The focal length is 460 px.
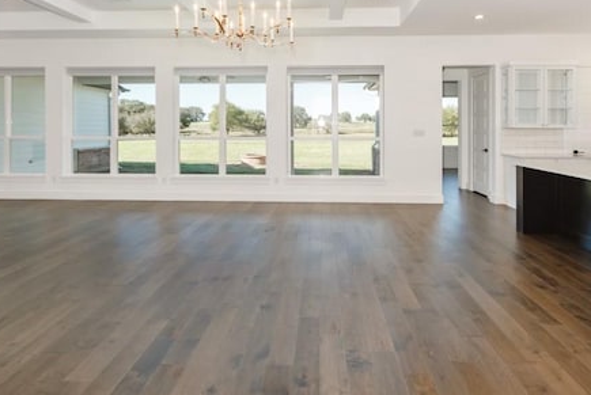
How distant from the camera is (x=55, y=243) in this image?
486 cm

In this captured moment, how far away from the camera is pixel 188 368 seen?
2326 mm

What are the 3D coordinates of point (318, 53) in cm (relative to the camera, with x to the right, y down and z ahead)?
(39, -243, 756)

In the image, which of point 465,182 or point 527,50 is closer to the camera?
point 527,50

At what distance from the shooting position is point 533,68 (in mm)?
7251

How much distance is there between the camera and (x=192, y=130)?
26.6 ft

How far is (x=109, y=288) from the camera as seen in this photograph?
349 cm

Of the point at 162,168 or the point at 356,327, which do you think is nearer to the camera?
the point at 356,327

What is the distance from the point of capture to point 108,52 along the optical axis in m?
7.71

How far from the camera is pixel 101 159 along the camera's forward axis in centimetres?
815

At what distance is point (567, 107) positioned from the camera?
7297 mm

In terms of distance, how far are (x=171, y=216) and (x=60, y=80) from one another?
3.54m

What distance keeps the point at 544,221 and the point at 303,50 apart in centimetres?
446

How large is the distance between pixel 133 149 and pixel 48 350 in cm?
606

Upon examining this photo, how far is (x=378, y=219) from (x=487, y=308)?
3.23 metres

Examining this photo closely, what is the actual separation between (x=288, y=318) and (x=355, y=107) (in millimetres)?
5688

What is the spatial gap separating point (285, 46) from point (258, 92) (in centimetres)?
95

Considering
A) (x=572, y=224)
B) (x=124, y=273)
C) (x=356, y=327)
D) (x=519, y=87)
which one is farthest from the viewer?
(x=519, y=87)

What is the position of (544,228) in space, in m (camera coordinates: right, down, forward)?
(2.81, 0.34, 5.28)

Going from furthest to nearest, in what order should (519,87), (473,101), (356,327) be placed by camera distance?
(473,101) → (519,87) → (356,327)

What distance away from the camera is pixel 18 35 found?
7432mm

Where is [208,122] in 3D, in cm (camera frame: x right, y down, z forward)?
(-156, -135, 810)

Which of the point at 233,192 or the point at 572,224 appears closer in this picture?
the point at 572,224
